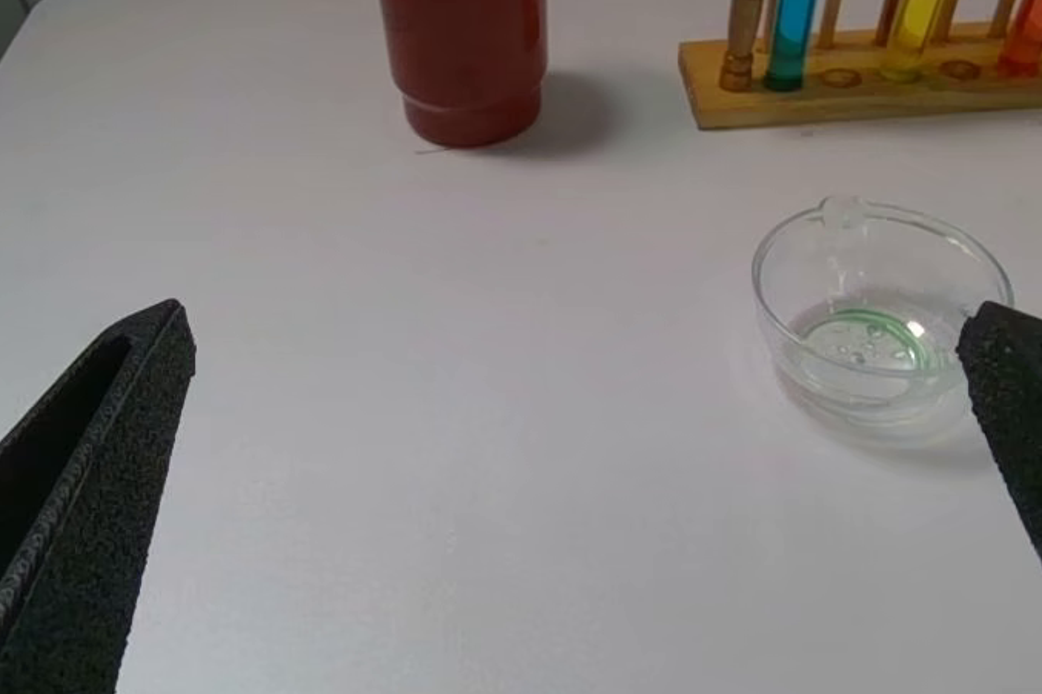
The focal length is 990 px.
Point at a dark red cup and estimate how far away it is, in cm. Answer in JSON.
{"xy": [458, 23], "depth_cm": 43.6}
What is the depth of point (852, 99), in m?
0.478
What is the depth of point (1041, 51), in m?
0.475
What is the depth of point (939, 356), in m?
0.371
